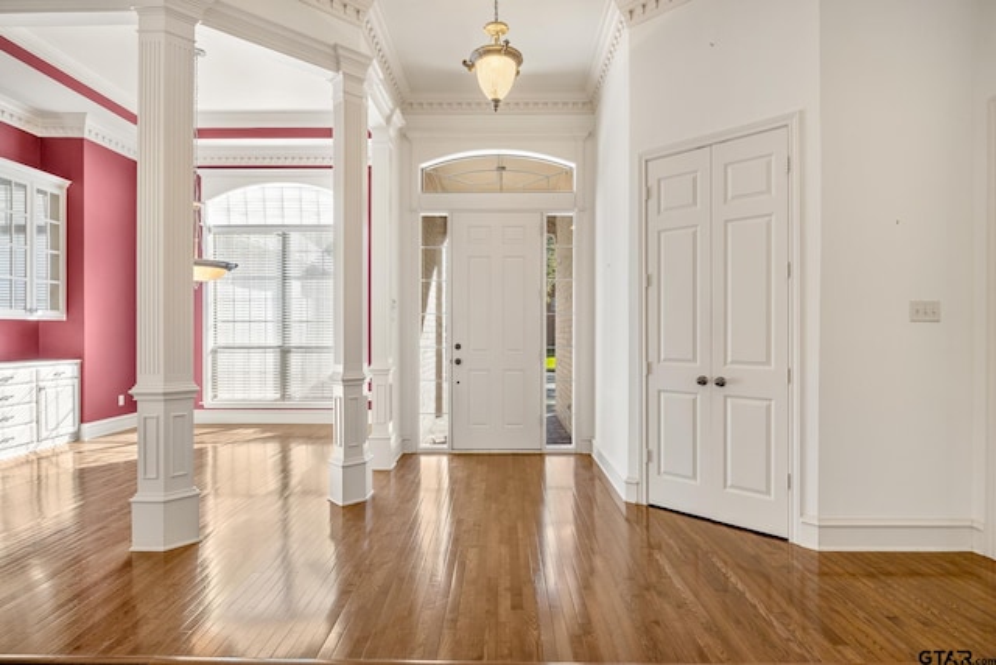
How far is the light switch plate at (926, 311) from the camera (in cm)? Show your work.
Opposite edges: (908, 311), (940, 311)
Actual span ~ 18.7 cm
Span in the image = 940 - 908 = 32 px
Focal length ~ 580 px
Depth = focal length * actual span / span in the image = 580 * 18.7 / 32 = 338.9 cm
